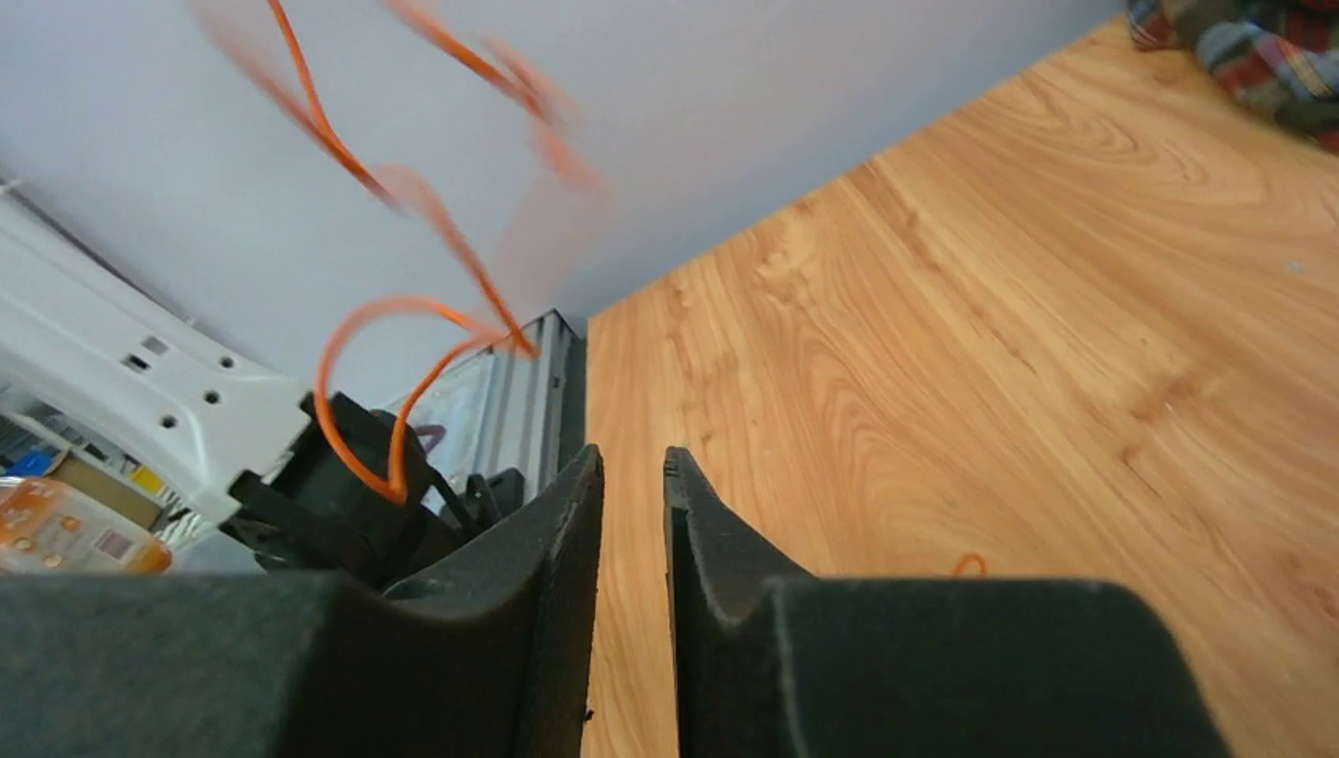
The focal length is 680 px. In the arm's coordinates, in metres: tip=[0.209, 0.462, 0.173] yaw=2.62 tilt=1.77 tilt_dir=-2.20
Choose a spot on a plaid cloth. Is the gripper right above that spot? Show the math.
Plaid cloth: pixel (1262, 43)
Where the gripper would land: below the picture
Error right in the picture ≈ 0.281 m
Error up in the picture ≈ 0.262 m
Picture right, in the arm's axes = (cos(yaw), sin(yaw)) = (cos(2.62), sin(2.62)) = (-0.867, 0.498)
Picture up, in the arm's axes = (-sin(yaw), cos(yaw)) = (-0.498, -0.867)
Move = error right * picture right + error up * picture up = 0.281 * (-0.867, 0.498) + 0.262 * (-0.498, -0.867) = (-0.374, -0.087) m
New position = tip + move = (0.209, 0.462) + (-0.374, -0.087) = (-0.165, 0.375) m
Distance to move = sqrt((-0.374)^2 + (-0.087)^2) = 0.384 m
Lined up (within 0.02 m)? 0.384 >= 0.02, so no
